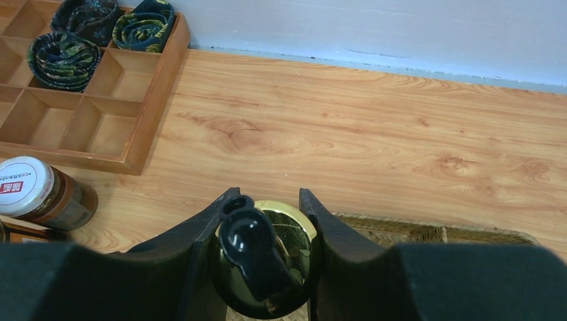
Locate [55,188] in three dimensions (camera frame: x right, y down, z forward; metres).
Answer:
(-0.237, 0.032, 0.300)

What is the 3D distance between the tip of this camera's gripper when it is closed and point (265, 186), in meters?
0.24

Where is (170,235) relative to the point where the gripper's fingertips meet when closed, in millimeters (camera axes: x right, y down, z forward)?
(-27, 4, -62)

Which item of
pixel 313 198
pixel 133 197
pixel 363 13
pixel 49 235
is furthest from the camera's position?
pixel 363 13

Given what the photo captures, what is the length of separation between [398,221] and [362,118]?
178 mm

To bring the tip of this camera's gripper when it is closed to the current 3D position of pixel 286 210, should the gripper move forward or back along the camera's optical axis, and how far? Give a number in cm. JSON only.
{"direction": "back", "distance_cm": 5.2}

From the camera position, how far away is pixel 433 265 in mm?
32

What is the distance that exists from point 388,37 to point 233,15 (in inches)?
9.59

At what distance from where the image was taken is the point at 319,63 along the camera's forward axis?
1.600ft

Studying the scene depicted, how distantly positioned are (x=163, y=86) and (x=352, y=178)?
303mm

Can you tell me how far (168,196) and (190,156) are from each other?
0.06 m

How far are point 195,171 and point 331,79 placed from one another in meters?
0.26

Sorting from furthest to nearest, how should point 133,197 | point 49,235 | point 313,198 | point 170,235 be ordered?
point 133,197 > point 49,235 > point 313,198 > point 170,235

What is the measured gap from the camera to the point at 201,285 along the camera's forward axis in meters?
0.08

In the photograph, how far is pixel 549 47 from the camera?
41.6 cm

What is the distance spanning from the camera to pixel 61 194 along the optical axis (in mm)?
306

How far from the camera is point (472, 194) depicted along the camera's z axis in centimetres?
38.4

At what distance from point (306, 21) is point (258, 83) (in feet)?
0.39

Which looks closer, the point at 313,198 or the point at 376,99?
the point at 313,198

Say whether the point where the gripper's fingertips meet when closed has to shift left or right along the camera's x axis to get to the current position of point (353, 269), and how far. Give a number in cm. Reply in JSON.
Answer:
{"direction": "right", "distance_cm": 1.7}

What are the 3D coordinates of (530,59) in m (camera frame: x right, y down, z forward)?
(0.386, -0.153, 0.440)

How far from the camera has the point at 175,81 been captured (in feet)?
1.50

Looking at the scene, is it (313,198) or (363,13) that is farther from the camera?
(363,13)

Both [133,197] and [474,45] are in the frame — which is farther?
[474,45]

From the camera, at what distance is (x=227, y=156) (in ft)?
1.32

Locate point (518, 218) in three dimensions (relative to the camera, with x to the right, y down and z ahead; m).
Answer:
(0.311, 0.078, 0.372)

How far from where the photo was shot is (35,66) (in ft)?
1.23
